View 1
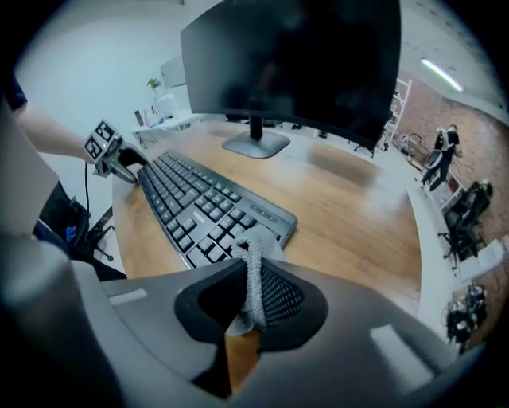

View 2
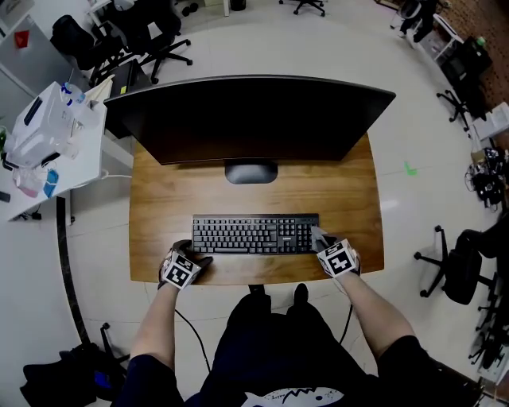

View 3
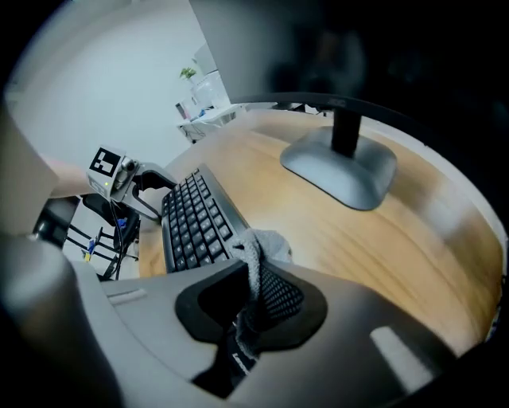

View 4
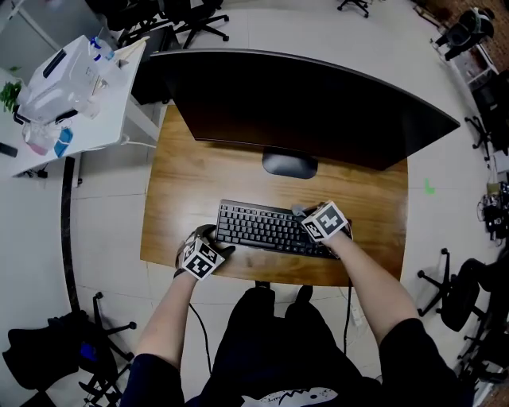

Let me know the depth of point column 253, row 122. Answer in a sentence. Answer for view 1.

Looking through the camera, point column 253, row 122 is about 32.5 centimeters away.

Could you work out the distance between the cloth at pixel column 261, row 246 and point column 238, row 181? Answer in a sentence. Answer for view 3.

The distance separating the cloth at pixel column 261, row 246 and point column 238, row 181 is roughly 14.1 centimeters.

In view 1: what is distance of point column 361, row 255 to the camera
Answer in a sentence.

The camera sees point column 361, row 255 at a depth of 13.0 centimeters.

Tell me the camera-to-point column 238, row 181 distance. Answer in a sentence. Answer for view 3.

Along the camera's viewing axis, point column 238, row 181 is 22.4 centimeters out.

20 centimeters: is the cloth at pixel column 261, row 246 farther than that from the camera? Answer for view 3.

No.

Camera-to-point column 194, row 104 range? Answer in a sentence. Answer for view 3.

The camera is separated from point column 194, row 104 by 88.1 centimeters.

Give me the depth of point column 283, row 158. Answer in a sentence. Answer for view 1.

Point column 283, row 158 sits 29.3 centimeters from the camera.

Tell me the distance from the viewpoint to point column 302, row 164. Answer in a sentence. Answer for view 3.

Point column 302, row 164 sits 19.3 centimeters from the camera.

